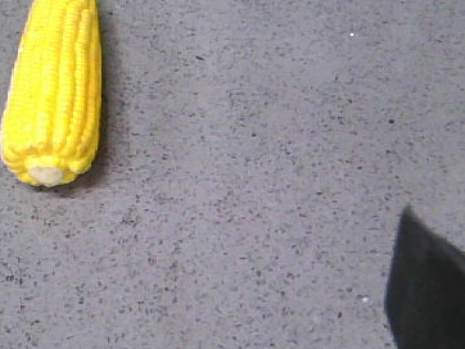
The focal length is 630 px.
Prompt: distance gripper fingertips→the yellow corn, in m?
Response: 0.228 m.

